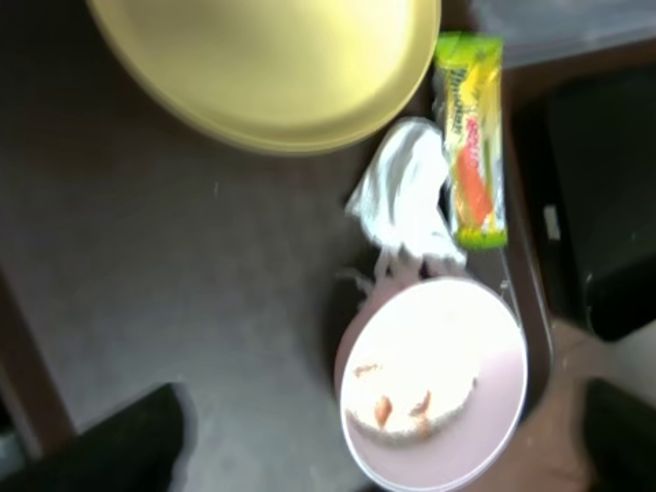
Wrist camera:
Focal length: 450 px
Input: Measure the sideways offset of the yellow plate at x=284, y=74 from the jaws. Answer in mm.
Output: 52 left
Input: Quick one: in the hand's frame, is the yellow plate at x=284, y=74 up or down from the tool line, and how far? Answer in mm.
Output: 50 up
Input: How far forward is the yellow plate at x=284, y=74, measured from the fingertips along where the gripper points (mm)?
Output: 196
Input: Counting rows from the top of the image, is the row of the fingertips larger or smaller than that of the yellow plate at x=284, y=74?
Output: larger
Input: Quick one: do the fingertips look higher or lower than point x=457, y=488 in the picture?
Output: higher
